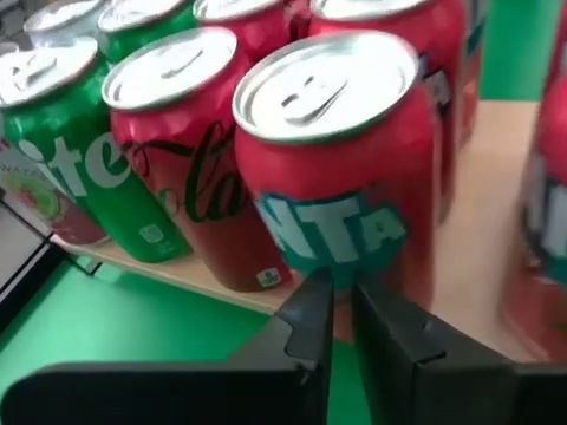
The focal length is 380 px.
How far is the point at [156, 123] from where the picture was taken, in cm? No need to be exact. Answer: From the lens, the point at [156, 123] is about 13 cm away.
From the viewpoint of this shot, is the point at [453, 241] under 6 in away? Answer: no
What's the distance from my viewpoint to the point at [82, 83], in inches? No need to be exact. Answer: Looking through the camera, the point at [82, 83] is about 7 in away.
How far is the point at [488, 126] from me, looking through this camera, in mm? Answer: The point at [488, 126] is at a depth of 252 mm.
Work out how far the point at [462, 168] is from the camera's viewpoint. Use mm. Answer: In camera coordinates, the point at [462, 168] has a depth of 231 mm.
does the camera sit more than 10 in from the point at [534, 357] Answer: no
